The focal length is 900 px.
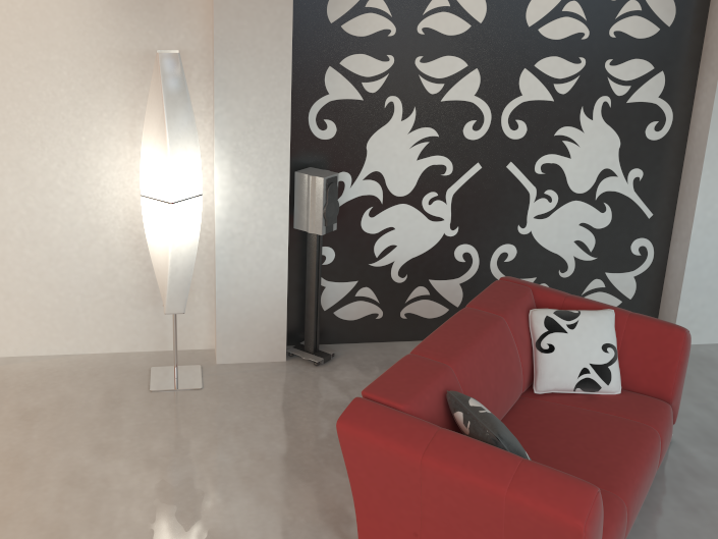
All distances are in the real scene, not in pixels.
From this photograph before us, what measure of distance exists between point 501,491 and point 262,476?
1.46 metres

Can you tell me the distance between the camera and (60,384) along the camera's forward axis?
15.8ft

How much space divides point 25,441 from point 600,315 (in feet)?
9.13

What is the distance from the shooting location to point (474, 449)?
123 inches

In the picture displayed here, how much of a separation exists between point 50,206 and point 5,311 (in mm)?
674

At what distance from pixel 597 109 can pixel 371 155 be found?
1344 mm

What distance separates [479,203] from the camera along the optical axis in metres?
5.33

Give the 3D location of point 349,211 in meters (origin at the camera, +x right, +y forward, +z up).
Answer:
(-0.05, 5.19, 0.33)

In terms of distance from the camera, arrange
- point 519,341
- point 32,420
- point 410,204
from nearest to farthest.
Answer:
point 519,341 < point 32,420 < point 410,204

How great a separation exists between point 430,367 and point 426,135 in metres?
1.90

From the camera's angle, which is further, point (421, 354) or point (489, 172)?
point (489, 172)

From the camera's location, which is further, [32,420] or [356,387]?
[356,387]

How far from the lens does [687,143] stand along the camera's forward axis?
5.44 metres

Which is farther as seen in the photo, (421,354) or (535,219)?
(535,219)

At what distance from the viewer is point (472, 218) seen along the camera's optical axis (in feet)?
17.5

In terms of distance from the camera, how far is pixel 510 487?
2.99 m

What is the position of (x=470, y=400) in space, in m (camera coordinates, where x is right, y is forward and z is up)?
(0.41, 3.41, -0.49)

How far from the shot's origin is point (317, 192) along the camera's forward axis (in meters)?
4.85

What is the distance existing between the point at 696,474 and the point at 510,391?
1.05 metres

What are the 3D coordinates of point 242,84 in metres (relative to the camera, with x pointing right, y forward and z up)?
(-0.60, 4.61, 0.96)

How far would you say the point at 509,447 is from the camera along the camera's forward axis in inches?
127

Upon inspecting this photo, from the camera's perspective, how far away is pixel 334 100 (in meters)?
4.94

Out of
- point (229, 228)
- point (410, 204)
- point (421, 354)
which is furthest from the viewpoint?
point (410, 204)
